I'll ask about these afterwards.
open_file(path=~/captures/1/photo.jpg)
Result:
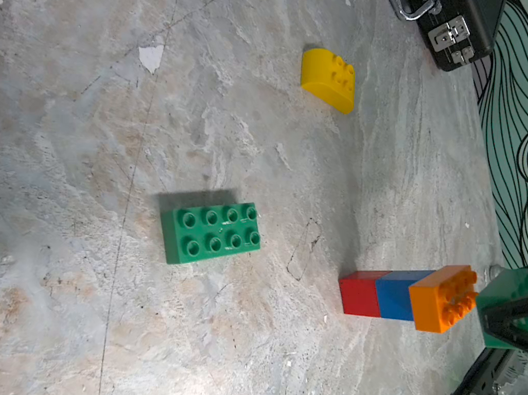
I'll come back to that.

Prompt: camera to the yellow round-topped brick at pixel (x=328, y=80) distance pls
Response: 30.7 centimeters

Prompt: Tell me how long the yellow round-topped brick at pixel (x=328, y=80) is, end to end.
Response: 5.7 centimeters

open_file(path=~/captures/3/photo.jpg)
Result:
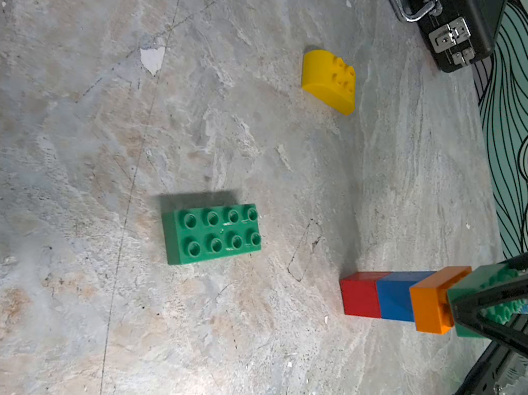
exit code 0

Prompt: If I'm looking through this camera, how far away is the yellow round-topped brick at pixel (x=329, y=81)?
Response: 30.9 centimeters

